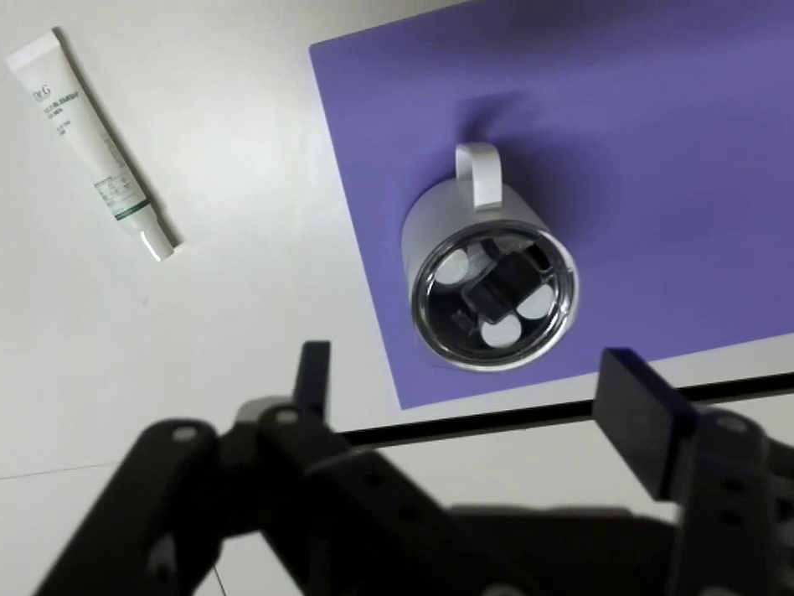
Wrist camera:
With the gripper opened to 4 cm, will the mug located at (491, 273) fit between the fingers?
no

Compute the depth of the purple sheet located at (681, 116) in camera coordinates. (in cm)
~36.6 cm

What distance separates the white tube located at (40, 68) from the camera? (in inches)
~13.8 in

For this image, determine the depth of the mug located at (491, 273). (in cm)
~31.2 cm

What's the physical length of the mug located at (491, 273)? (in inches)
~4.7 in

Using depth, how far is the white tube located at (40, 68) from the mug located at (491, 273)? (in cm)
~27.7 cm

